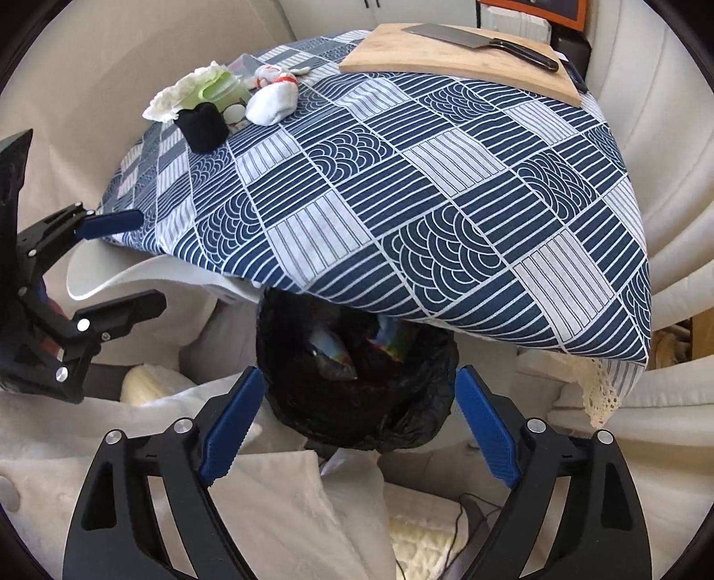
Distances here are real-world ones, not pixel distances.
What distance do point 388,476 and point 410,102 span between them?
897 millimetres

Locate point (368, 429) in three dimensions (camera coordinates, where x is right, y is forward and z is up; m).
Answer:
(0.014, 0.280, -0.148)

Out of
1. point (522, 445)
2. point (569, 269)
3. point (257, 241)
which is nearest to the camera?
point (522, 445)

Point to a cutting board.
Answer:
(446, 62)

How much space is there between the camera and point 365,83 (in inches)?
11.28

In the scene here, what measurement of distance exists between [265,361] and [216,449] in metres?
0.284

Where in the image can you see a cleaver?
(482, 38)

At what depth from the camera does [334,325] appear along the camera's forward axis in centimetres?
38.5

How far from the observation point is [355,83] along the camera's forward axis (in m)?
0.297

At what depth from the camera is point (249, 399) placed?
0.090m

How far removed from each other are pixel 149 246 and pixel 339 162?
0.291 meters

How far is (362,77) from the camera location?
301 millimetres

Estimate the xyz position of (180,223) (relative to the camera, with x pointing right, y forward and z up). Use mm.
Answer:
(-222, 286, 92)

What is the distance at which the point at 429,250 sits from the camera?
0.664 ft

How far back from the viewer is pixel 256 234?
24.6cm

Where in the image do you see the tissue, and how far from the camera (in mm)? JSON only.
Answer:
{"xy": [176, 98], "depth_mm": 261}

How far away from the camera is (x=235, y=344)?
1009 mm

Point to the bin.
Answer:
(357, 393)

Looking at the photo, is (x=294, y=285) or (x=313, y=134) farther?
(x=313, y=134)

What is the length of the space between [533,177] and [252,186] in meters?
0.288

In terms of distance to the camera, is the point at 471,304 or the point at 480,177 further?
the point at 480,177
